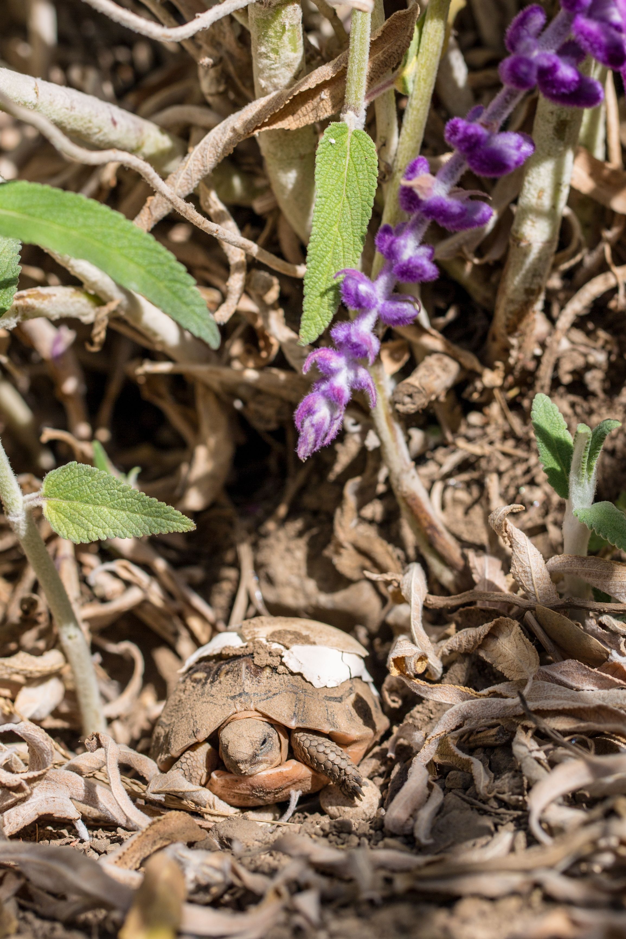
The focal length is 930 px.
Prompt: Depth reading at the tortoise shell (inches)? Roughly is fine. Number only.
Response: 7

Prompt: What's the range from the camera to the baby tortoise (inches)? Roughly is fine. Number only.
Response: 7

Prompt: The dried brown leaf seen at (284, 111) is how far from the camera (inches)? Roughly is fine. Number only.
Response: 6

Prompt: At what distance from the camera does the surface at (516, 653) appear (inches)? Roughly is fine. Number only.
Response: 6

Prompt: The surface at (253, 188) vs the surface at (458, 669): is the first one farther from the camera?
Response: yes

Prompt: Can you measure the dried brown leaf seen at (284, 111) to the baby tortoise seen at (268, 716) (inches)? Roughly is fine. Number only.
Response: 4

